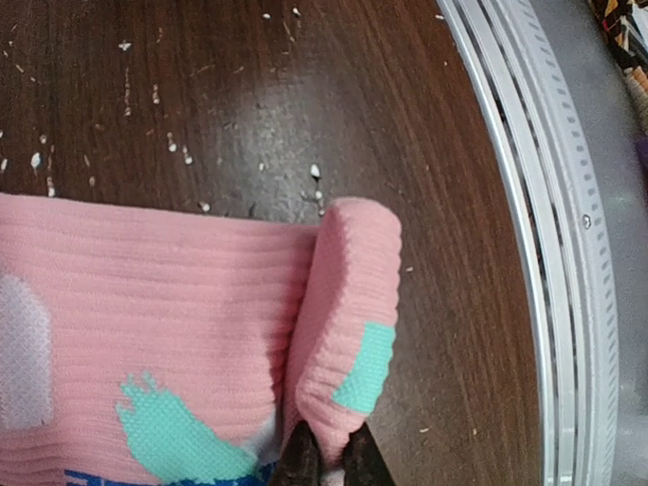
Give the depth of pixel (x=532, y=406) relative to the camera. (in inches)
Answer:
6.3
Give the depth of pixel (x=259, y=432) relative to the camera. (in inches)
Answer:
3.3
Give the depth of pixel (x=132, y=43) relative to the camera. (in inches)
Answer:
3.6
